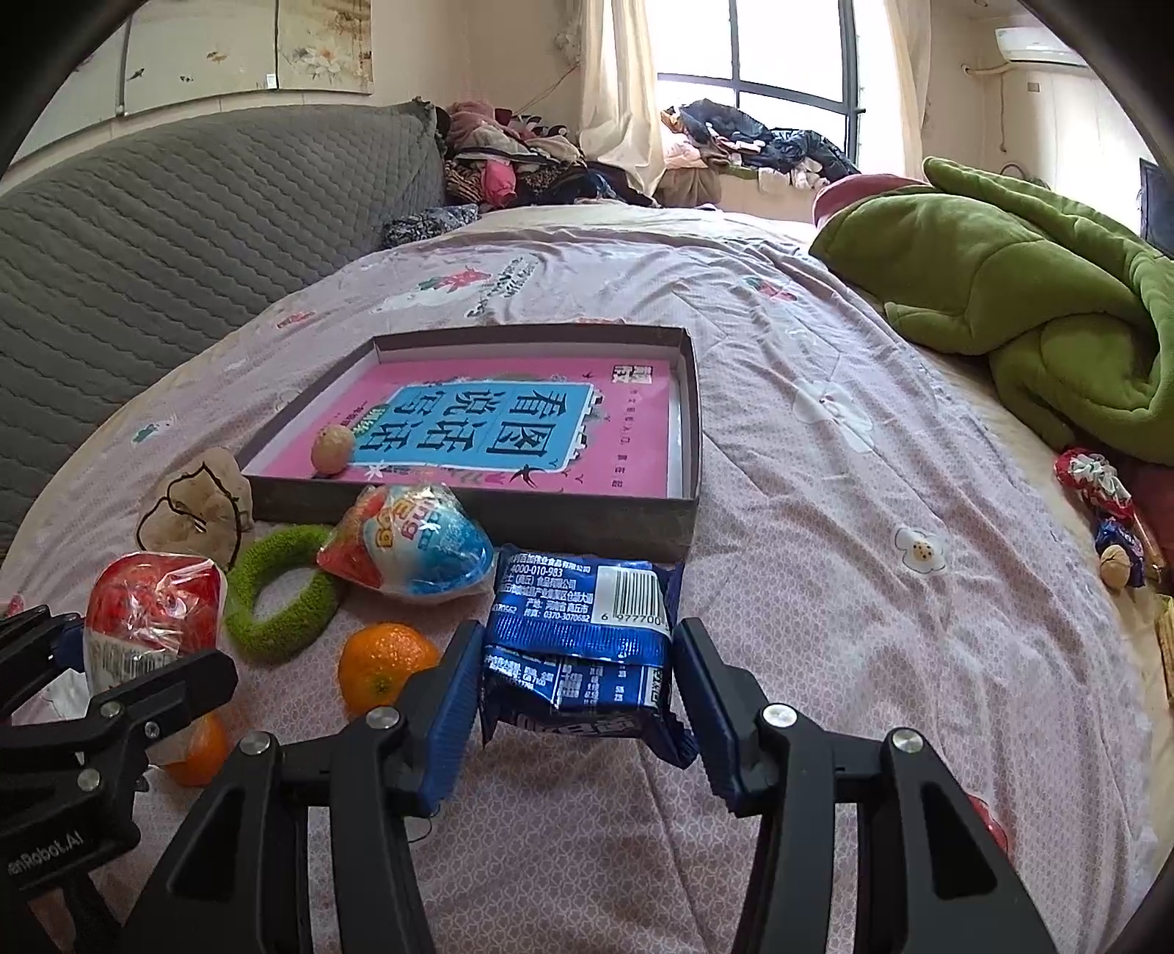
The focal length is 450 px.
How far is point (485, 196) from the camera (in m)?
1.447
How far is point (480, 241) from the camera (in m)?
0.808
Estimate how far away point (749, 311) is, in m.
0.454
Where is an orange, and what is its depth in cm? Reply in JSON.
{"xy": [376, 660], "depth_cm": 13.8}
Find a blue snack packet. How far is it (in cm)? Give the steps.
Pixel: (577, 634)
Endpoints: (485, 644), (670, 665)
Span in the image = √((670 − 485)² + (665 − 644)²) = 186 px
Real span ≈ 4.8 cm
Depth = focal length × real span ÷ span in the image = 450 × 4.8 ÷ 186 = 11.6 cm
